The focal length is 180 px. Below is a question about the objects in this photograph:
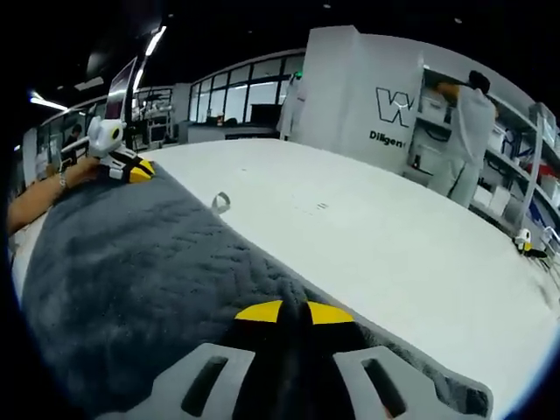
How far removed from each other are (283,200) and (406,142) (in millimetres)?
2331

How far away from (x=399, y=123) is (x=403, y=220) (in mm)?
2263

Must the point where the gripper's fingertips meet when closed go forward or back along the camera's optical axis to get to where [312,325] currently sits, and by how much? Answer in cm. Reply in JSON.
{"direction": "back", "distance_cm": 4.8}

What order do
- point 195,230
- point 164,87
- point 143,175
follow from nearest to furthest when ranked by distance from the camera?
point 195,230 < point 143,175 < point 164,87

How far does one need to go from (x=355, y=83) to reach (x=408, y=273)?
2653mm

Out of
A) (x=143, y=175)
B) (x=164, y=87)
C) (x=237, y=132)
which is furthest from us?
(x=164, y=87)

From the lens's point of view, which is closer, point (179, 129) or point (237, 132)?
point (237, 132)

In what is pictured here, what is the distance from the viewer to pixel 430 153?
56.04 inches

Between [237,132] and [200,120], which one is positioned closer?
[237,132]

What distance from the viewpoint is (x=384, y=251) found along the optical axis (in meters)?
0.200

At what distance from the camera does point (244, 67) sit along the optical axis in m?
3.481

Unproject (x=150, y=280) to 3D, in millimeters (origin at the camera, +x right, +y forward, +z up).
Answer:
(-105, 105, -47)

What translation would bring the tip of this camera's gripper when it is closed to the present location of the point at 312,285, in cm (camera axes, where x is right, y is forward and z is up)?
(0.8, 1.9, -0.1)

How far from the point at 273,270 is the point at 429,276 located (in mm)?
180

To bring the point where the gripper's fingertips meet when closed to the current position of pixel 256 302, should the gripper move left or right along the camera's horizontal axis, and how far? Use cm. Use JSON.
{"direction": "left", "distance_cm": 3.4}

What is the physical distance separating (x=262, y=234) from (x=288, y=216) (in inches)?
2.11

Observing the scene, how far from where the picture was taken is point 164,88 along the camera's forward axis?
4.162 m

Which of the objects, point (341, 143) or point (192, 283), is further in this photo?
point (341, 143)

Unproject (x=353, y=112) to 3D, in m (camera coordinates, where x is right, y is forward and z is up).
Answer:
(0.847, 2.096, 1.422)

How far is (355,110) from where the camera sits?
6.787ft

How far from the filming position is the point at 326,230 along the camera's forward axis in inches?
8.92

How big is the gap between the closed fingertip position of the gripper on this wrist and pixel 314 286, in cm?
2.1

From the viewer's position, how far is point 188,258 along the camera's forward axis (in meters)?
0.136

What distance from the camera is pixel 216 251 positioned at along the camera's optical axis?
150 mm

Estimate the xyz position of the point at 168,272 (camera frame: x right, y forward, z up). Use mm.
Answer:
(-95, 117, -42)

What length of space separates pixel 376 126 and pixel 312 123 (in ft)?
2.973

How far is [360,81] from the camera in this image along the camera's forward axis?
1.845 metres
